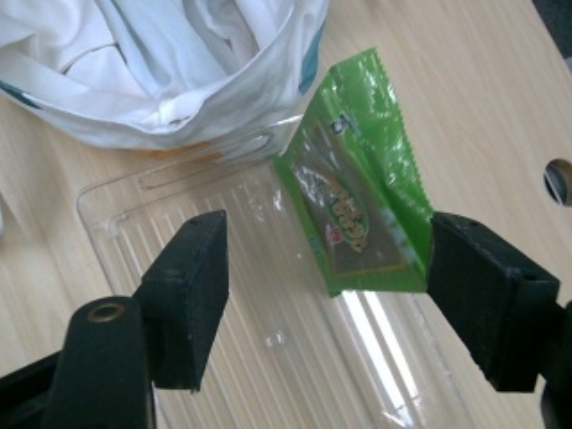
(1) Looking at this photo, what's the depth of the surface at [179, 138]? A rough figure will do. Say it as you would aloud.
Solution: Twenty-one centimetres
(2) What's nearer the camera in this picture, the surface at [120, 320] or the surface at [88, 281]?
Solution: The surface at [120, 320]
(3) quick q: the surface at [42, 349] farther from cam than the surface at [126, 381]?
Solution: Yes
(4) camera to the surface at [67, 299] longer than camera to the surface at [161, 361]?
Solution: Yes
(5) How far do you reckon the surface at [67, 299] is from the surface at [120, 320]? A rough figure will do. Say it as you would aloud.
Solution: Twenty-three centimetres
